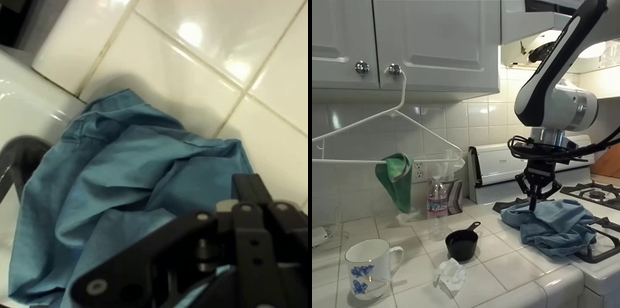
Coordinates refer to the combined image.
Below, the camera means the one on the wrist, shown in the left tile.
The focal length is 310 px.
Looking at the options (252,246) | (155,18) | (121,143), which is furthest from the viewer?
(155,18)

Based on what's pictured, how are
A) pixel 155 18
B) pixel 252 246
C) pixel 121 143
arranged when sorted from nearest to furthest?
pixel 252 246
pixel 121 143
pixel 155 18

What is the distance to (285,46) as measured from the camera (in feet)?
0.842

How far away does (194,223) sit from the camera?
114mm

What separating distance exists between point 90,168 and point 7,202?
92 mm

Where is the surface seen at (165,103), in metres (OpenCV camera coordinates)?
(0.010, -0.042, 0.265)

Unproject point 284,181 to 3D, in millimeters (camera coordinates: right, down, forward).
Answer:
(124, 26, 288)

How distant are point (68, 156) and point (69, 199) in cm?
3.0

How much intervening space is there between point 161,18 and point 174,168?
11.9cm

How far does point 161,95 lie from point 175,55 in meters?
0.034

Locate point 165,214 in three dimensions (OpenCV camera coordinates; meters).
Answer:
(0.008, 0.041, 0.212)

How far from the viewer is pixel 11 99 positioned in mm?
249

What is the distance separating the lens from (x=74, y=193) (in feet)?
0.723

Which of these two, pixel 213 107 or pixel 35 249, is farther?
pixel 213 107

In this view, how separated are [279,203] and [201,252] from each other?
0.126 feet

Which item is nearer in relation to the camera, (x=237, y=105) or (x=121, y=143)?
(x=121, y=143)

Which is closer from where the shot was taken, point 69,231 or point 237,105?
point 69,231

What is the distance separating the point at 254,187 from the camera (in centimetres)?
14.5

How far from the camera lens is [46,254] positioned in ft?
0.782

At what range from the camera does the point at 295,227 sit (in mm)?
105

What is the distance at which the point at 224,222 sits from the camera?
12.3 centimetres

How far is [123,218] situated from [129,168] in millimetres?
35

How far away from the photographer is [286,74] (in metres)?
0.263
